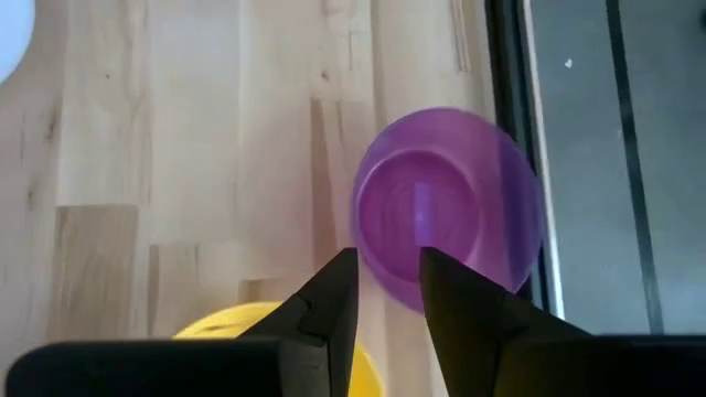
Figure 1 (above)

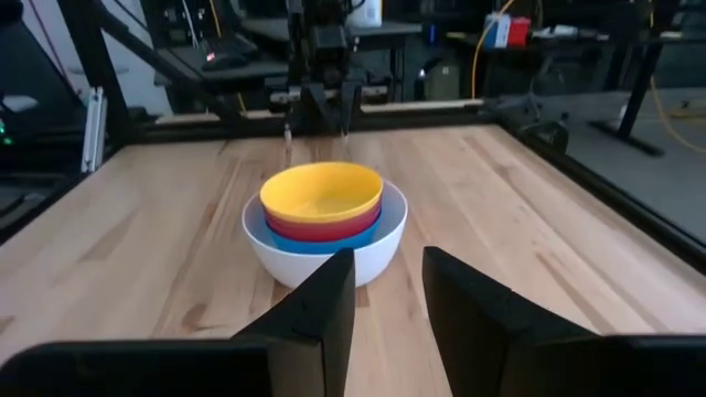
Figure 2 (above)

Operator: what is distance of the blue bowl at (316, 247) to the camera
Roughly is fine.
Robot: 31 cm
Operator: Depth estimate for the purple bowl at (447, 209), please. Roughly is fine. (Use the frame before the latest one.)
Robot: 25 cm
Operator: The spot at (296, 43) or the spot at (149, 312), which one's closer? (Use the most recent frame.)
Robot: the spot at (149, 312)
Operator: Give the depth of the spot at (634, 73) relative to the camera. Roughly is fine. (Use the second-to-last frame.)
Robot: 154 cm
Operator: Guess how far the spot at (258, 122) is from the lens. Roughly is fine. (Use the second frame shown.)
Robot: 70 cm
